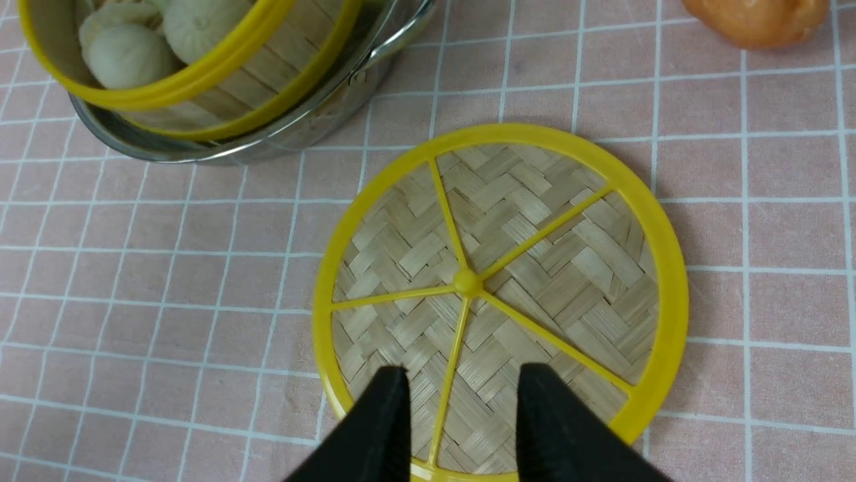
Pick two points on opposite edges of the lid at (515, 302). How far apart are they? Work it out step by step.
Real span ~ 22.4 cm
Endpoints: (313, 302), (689, 302)
Span in the image = 689 - 313 = 376 px
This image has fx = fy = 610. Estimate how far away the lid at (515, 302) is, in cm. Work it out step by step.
Distance = focal length * real span / span in the image = 610 * 22.4 / 376 = 36.3 cm
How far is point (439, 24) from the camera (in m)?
0.437
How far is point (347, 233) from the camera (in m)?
0.396
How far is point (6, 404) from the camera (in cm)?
46.4
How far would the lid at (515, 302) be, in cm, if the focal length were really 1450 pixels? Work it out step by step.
Distance = focal length * real span / span in the image = 1450 * 22.4 / 376 = 86.4 cm
